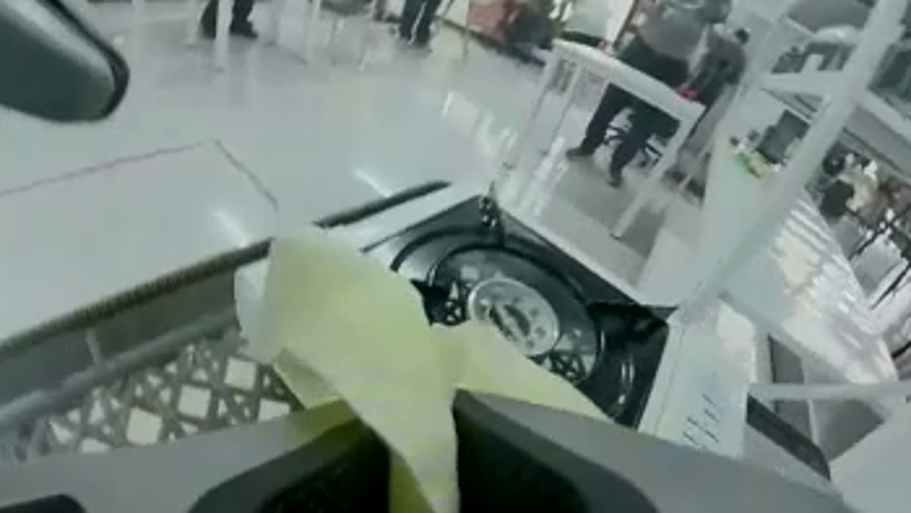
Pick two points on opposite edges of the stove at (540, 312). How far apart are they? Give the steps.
Physical size ≈ 21.6 cm
Edge pixels: (409, 227), (652, 384)
Apparent size = √((652 − 409)² + (384 − 227)²) = 289 px
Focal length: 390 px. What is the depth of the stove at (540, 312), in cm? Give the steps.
Distance = focal length × physical size / apparent size = 390 × 21.6 / 289 = 29.1 cm
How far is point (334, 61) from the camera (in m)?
2.997
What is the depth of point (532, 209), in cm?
195.2
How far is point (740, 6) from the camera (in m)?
3.634
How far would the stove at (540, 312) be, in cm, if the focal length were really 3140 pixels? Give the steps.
Distance = focal length × physical size / apparent size = 3140 × 21.6 / 289 = 234.7 cm
